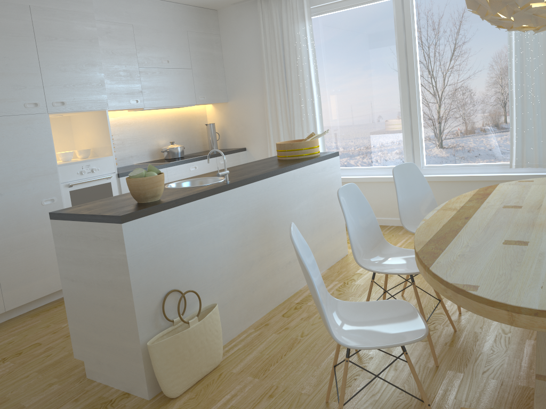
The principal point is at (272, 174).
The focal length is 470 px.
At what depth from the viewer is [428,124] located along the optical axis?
4.84m

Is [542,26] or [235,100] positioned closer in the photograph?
[542,26]

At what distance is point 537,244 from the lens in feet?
6.13

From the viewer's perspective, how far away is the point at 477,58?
4485mm

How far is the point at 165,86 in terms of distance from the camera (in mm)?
5188

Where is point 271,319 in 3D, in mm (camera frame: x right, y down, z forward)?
(-12, 963, 3128)

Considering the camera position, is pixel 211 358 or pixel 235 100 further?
pixel 235 100

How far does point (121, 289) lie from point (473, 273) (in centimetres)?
162

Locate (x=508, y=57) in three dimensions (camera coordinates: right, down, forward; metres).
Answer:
(2.12, -1.05, 4.24)

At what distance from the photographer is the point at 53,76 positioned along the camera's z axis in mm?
3888

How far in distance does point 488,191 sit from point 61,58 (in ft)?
11.3

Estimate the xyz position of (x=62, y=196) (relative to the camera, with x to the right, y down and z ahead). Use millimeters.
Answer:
(-1764, 185, 3957)

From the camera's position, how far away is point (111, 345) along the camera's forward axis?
2.46 meters

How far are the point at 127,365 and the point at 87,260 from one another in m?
0.58

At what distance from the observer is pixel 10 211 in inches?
141

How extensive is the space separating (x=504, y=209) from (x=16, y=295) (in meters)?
3.44

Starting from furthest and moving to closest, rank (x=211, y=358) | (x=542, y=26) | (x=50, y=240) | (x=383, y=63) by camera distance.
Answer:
1. (x=383, y=63)
2. (x=50, y=240)
3. (x=211, y=358)
4. (x=542, y=26)

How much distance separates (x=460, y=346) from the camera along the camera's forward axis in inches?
100

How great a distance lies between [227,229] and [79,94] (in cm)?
210

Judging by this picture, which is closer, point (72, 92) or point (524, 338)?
point (524, 338)

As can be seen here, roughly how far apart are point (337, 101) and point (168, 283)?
3439 mm

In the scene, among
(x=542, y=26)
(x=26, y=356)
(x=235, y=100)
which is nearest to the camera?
(x=542, y=26)

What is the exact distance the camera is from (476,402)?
2.07 metres
